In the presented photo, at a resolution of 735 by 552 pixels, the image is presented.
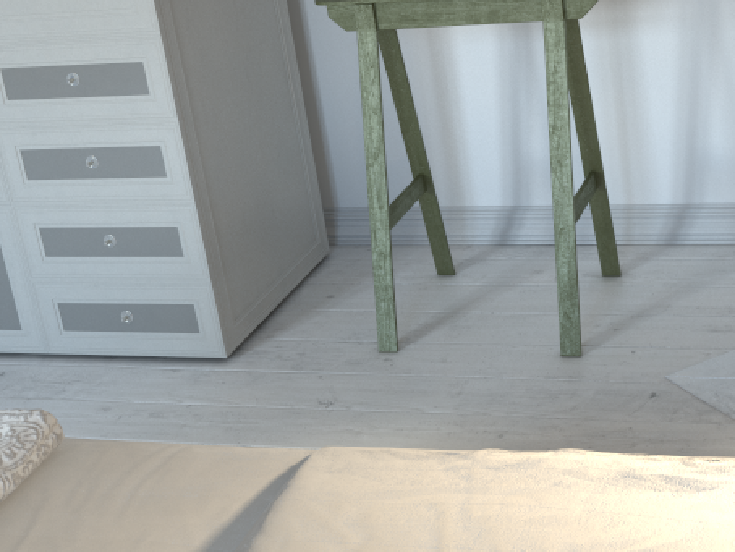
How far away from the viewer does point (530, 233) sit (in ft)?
12.2

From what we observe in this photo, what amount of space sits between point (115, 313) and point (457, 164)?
3.16ft

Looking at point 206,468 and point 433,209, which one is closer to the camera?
point 206,468

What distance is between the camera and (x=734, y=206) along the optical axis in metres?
3.51

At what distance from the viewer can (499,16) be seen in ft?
9.86

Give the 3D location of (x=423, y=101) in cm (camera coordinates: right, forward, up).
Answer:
(15, 371, 45)

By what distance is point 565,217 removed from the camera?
119 inches

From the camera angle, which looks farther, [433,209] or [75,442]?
[433,209]

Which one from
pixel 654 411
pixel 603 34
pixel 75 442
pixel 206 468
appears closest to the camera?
pixel 206 468

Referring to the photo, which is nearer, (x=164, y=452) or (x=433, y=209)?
(x=164, y=452)

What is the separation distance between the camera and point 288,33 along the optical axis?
361cm

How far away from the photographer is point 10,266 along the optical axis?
11.3 ft

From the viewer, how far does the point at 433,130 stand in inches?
147

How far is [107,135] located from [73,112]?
9 centimetres

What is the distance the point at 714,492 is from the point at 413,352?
173 cm

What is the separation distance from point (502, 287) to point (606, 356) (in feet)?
1.58

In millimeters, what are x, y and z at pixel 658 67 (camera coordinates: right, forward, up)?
(709, 3442, 509)

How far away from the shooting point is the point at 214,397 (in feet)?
10.4

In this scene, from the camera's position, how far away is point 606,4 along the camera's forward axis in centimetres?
342

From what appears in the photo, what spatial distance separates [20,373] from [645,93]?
1.64m

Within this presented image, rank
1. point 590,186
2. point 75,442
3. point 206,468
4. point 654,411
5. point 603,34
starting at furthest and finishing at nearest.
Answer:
1. point 603,34
2. point 590,186
3. point 654,411
4. point 75,442
5. point 206,468

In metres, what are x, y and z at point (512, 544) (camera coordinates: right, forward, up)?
(0.14, 1.44, -0.27)

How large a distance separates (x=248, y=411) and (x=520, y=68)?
1.13 metres
